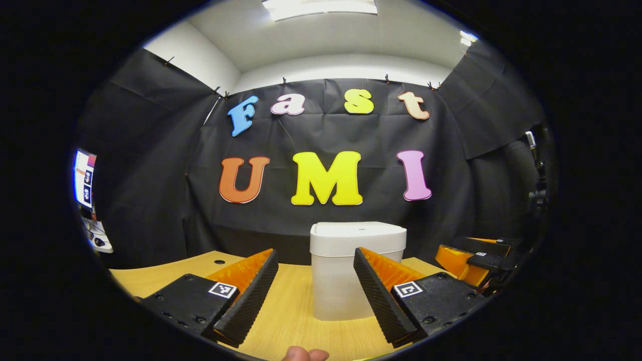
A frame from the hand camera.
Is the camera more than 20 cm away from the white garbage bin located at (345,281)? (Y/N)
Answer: Y
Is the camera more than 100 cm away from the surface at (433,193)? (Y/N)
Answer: N
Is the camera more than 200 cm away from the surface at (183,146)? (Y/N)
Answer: N
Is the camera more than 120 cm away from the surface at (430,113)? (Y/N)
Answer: N
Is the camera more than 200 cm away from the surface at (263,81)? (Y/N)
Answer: N
